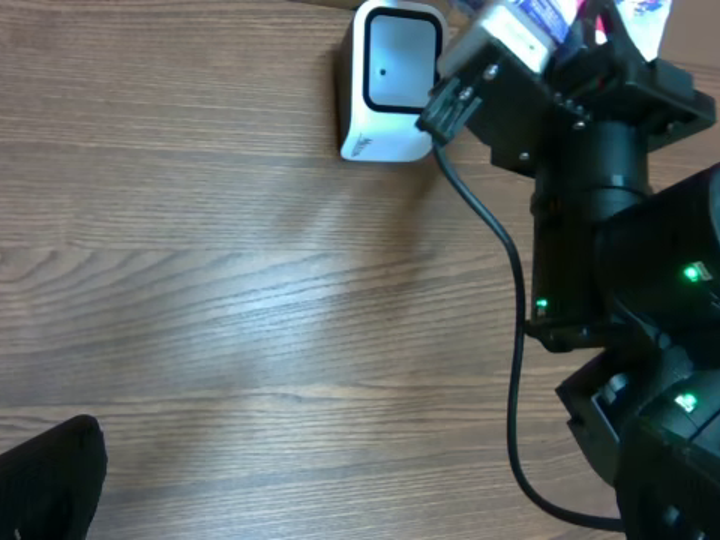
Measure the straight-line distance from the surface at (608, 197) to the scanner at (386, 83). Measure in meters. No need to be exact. 0.24
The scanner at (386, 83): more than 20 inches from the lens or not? No.
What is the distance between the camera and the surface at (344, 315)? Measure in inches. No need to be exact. 18
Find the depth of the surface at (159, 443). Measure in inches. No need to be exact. 15
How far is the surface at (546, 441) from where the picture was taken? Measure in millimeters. 503
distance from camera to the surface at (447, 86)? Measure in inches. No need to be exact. 10
